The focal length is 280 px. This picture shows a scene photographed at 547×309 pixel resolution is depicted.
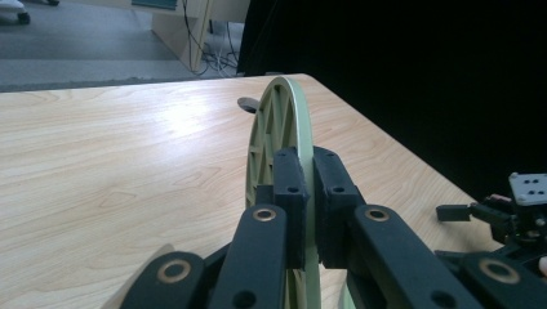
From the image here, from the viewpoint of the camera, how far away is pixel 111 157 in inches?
11.40

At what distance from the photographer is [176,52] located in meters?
1.711

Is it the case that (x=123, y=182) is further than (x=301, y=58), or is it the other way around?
(x=301, y=58)

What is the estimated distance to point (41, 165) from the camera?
0.256m

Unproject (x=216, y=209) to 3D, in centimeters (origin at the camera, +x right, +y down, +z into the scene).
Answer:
(-5.9, 5.6, 28.8)

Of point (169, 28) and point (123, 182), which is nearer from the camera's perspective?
point (123, 182)

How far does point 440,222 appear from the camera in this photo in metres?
0.412

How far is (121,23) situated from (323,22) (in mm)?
1341

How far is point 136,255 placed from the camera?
0.742 feet

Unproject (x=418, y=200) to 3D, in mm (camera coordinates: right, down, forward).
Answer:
(226, 71, 435)

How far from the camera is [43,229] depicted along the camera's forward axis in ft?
0.709

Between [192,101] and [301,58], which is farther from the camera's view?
[301,58]

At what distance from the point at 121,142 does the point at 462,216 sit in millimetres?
449

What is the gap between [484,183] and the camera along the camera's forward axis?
0.813 metres

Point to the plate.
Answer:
(284, 110)

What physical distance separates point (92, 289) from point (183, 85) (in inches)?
12.54

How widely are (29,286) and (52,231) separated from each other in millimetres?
43

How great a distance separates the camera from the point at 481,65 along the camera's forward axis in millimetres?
769
